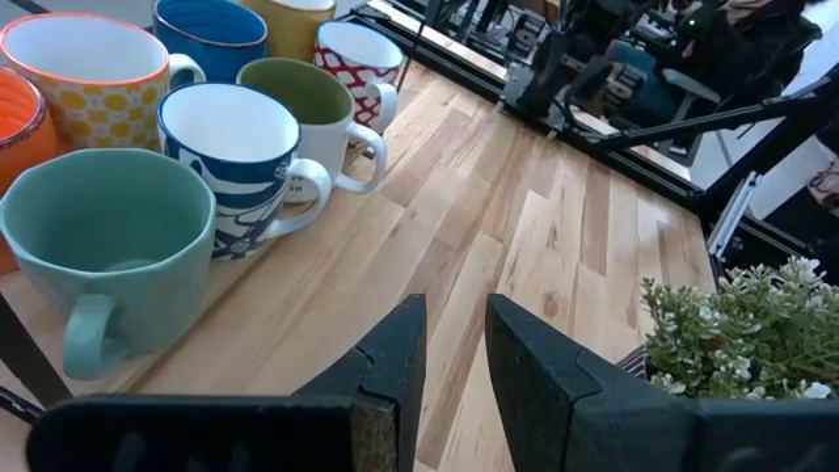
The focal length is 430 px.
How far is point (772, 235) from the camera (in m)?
0.787
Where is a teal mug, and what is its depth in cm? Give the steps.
Location: (109, 209)
Edges: (78, 150), (167, 345)
Size in the image = √((167 - 78)² + (345 - 150)²) = 214 px
Actual size ≈ 12.2 cm
Distance = focal length · actual size / size in the image = 430 · 12.2 / 214 = 24.5 cm
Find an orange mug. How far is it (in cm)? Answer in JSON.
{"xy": [28, 130], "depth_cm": 21.1}
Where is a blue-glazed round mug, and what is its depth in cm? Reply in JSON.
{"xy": [219, 45], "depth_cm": 32.3}
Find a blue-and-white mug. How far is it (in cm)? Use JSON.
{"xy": [228, 129], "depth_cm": 26.3}
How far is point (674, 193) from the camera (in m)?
0.769
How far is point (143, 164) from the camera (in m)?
0.238
